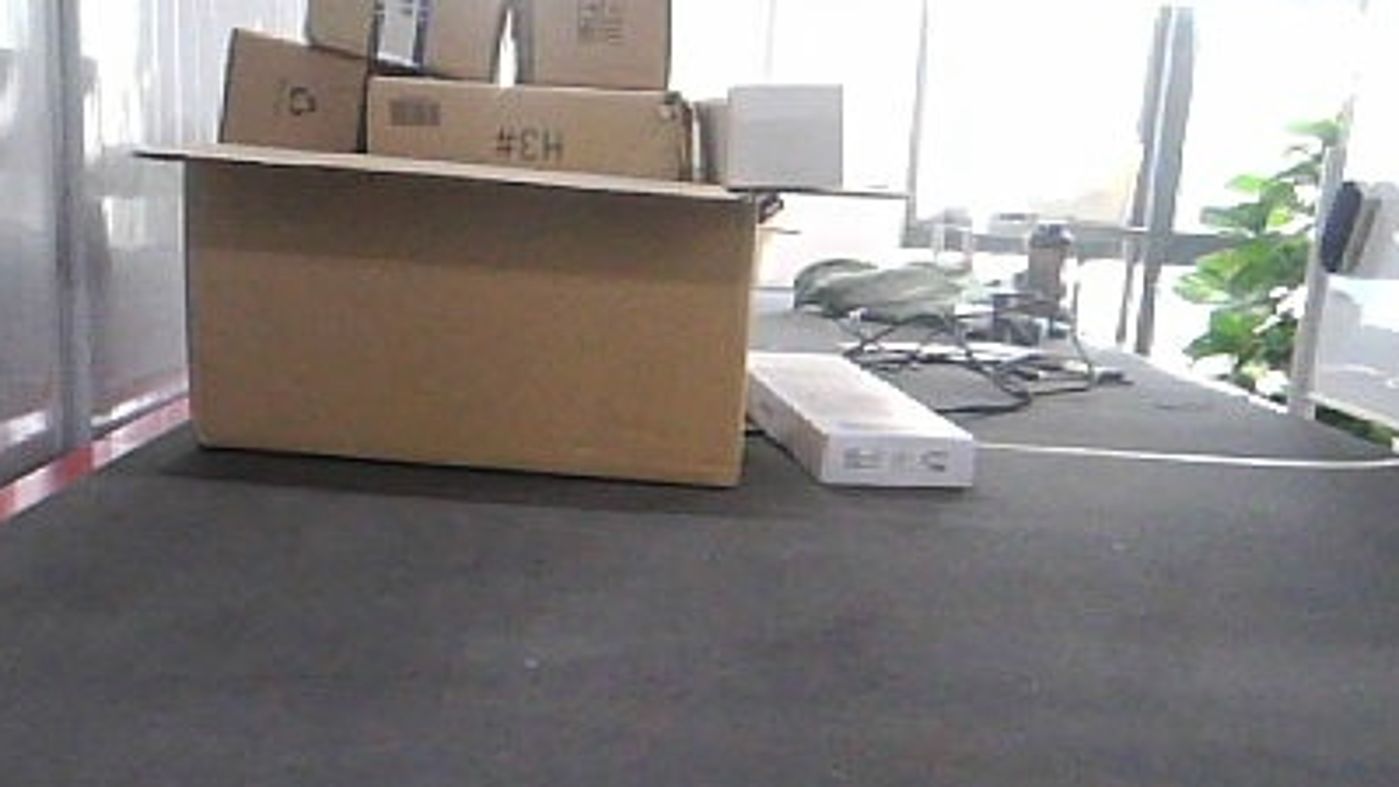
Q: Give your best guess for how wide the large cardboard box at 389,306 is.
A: 235 millimeters wide.
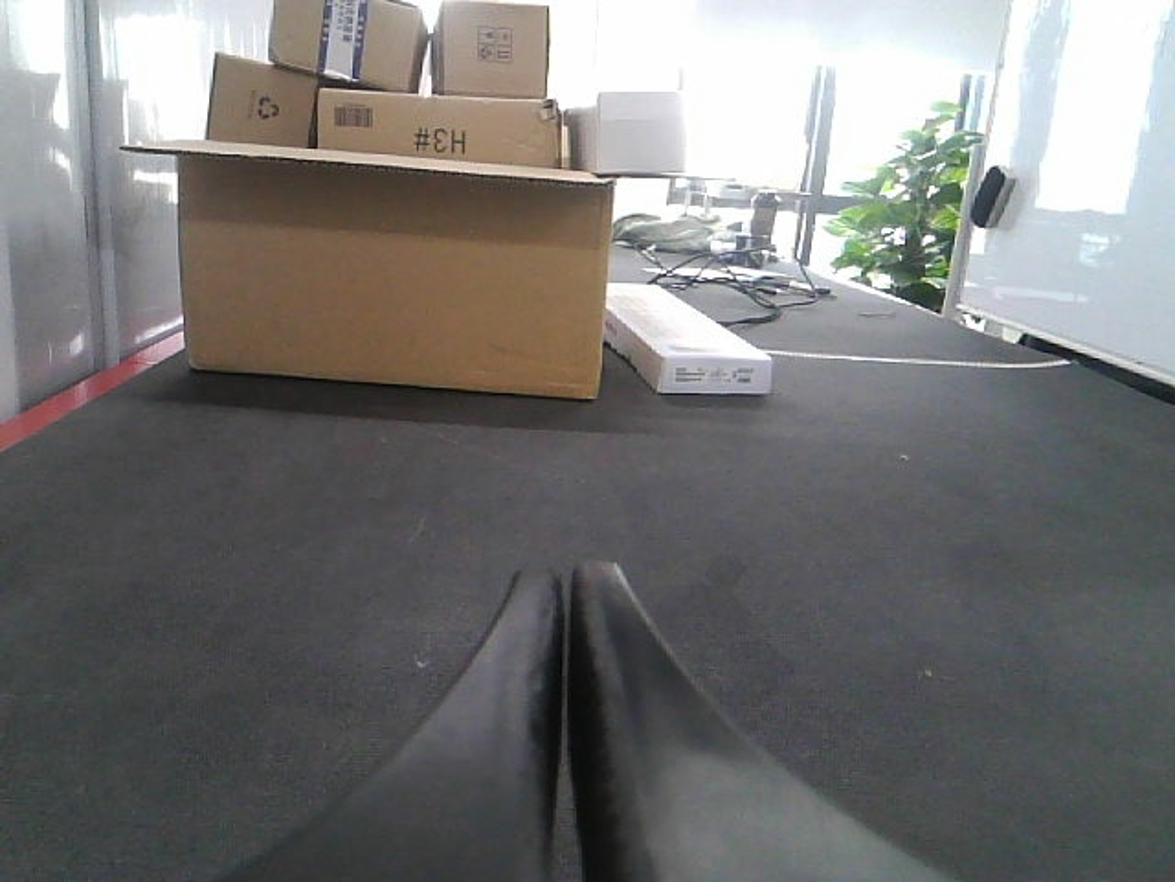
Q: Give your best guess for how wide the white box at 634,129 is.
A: 73 millimeters wide.
